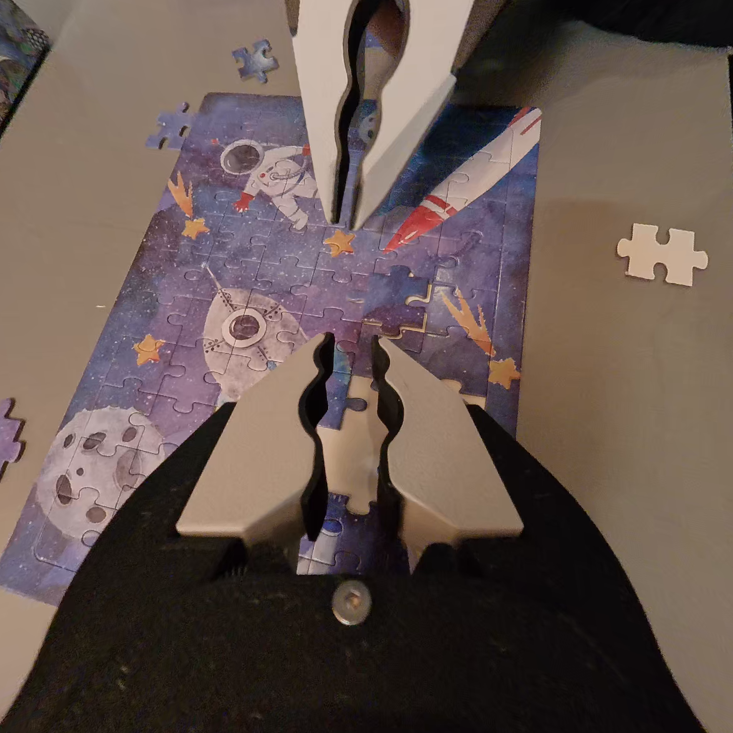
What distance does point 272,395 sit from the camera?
0.10 metres

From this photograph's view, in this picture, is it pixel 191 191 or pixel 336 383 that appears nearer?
pixel 336 383

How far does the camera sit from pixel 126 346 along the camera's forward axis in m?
0.17

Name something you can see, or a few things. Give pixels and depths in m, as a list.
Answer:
- grey table [607, 362]: 0.155 m

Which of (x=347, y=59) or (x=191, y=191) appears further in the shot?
(x=191, y=191)

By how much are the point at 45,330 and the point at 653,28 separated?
0.40 m

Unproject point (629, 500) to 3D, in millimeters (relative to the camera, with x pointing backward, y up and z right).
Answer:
(-137, -55, 106)

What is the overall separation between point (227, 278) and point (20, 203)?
0.16 meters

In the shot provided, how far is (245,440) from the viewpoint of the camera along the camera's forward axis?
0.269ft

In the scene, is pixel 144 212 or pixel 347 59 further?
pixel 144 212

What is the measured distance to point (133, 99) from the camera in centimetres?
23.4

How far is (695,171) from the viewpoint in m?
0.18

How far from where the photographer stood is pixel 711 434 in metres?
0.14

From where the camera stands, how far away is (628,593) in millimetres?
55

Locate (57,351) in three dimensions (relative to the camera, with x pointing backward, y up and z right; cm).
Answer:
(-17.7, 0.8, -16.7)

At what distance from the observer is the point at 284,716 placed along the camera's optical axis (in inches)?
1.52

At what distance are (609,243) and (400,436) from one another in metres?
0.16

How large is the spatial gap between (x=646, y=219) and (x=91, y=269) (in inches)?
11.89
